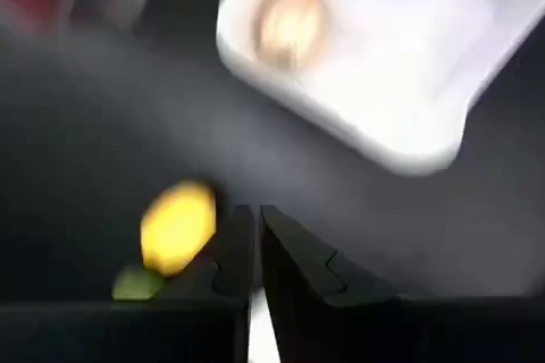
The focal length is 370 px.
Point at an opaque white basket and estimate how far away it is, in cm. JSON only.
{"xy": [429, 30], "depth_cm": 22.5}
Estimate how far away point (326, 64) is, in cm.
24.9
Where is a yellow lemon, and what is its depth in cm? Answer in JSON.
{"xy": [179, 217], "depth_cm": 27.3}
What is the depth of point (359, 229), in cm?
27.8
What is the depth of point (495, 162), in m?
0.24
